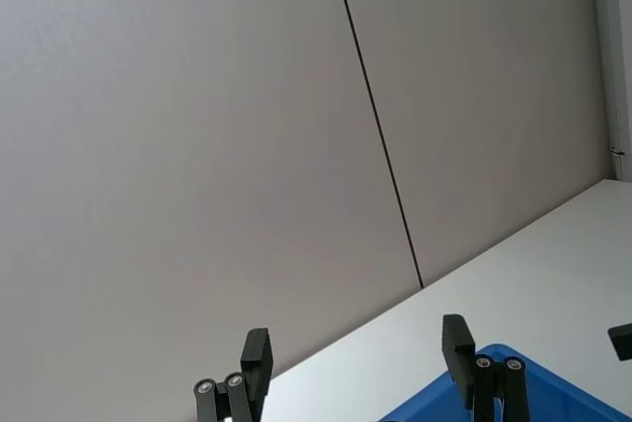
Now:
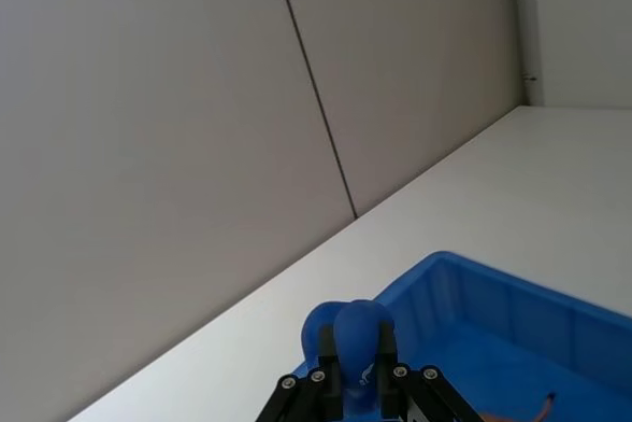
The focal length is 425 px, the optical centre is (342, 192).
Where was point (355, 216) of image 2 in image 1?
[421, 286]
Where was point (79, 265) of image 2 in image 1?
[167, 314]
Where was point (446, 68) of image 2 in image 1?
[523, 142]
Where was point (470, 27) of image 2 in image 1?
[550, 101]
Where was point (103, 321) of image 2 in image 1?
[182, 366]
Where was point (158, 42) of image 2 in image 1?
[251, 124]
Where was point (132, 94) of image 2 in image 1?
[225, 168]
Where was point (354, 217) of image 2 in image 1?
[419, 287]
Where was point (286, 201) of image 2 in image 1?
[353, 267]
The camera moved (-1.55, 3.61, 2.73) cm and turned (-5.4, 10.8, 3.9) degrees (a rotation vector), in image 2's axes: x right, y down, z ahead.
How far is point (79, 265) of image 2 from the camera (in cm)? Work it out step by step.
In image 1: (167, 314)
Lens distortion: small
With the camera's turn undone = (167, 314) rotated by (5.4, -10.8, -3.9) degrees = (79, 297)
Disparity in y = 297 - 265 = 32 px
Pixels from centre = 297 - 192 = 105 px
Depth = (focal length * move down - pixels from centre * move ahead) / disparity = (425 * 3.61 - 105 * 2.73) / 32 = (1534.25 - 286.65) / 32 = 1247.6 / 32 = 39.0 cm
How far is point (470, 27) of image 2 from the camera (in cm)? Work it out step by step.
In image 1: (550, 101)
Lens distortion: small
With the camera's turn undone = (550, 101) rotated by (5.4, -10.8, -3.9) degrees = (454, 55)
Disparity in y = 55 - 27 = 28 px
Pixels from centre = 55 - 192 = -137 px
Depth = (focal length * move down - pixels from centre * move ahead) / disparity = (425 * 3.61 - (-137) * 2.73) / 28 = (1534.25 - (-374.01)) / 28 = 1908.26 / 28 = 68.2 cm
